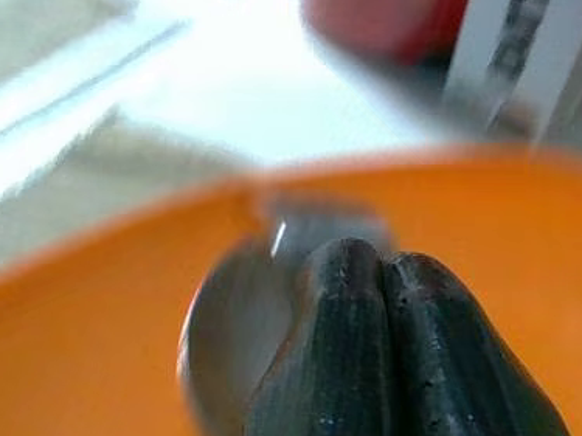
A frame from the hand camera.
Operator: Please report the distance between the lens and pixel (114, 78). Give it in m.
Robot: around 0.235 meters
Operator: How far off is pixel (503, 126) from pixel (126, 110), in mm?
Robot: around 141 millimeters
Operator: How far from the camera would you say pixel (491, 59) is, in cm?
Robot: around 23.2 centimeters
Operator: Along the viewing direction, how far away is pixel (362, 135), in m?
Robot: around 0.226 meters
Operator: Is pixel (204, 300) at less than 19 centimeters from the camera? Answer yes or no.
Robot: yes
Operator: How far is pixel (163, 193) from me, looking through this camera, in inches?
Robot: around 7.2 inches
